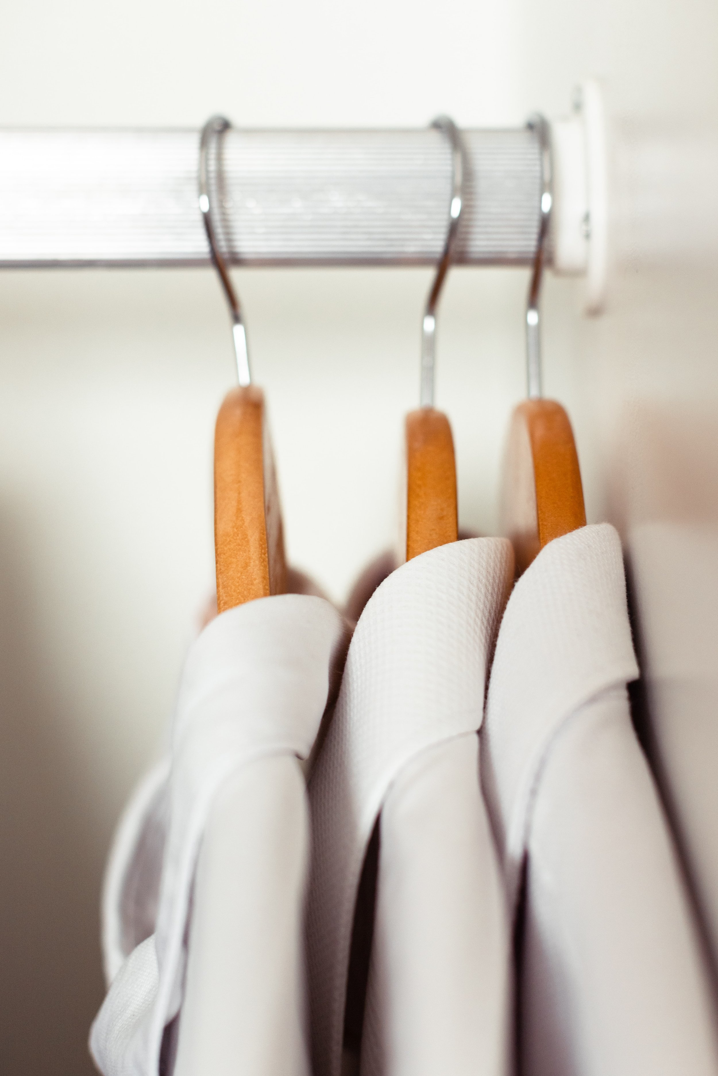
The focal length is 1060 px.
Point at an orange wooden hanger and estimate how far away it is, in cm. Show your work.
Pixel: (242, 452)
Edge pixels: (212, 116), (251, 598)
Span in pixels = √((251 - 212)² + (598 - 116)²) = 484 px
True span ≈ 10.9 cm
Depth = focal length × true span / span in pixels = 1060 × 10.9 / 484 = 23.9 cm
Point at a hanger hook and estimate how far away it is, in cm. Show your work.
Pixel: (446, 256)
Edge pixels: (424, 405), (452, 120)
Span in pixels = √((452 - 424)² + (405 - 120)²) = 286 px
True span ≈ 7.1 cm
Depth = focal length × true span / span in pixels = 1060 × 7.1 / 286 = 26.3 cm
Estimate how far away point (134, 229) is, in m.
0.261
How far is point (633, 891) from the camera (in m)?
0.185
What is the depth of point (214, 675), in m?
0.211
